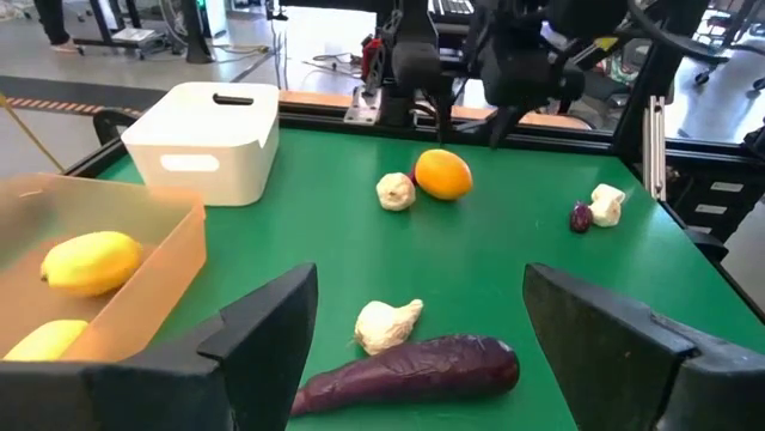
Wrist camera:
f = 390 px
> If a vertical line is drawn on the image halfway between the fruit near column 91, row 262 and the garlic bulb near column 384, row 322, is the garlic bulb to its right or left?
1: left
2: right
2
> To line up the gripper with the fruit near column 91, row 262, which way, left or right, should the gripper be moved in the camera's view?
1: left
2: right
1
